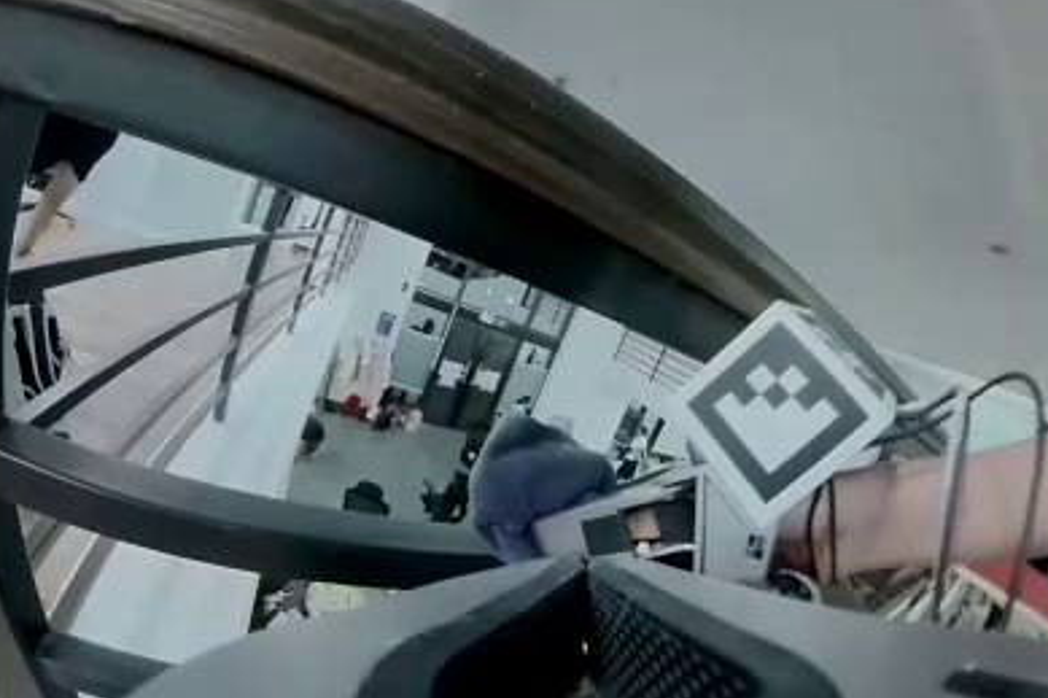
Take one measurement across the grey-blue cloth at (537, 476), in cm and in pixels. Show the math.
Real span ≈ 7.8 cm
Edge pixels: (480, 533), (572, 442)
Apparent span = √((572 - 480)² + (533 - 442)²) = 129 px
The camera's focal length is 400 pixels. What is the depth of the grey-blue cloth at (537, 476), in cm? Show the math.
Distance from the camera = focal length × real span / apparent span = 400 × 7.8 / 129 = 24.2 cm
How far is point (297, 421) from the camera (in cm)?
150.7
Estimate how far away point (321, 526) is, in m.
0.201
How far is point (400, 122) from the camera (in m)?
0.138
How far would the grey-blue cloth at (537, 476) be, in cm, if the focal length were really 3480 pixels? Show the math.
Distance from the camera = focal length × real span / apparent span = 3480 × 7.8 / 129 = 210.4 cm
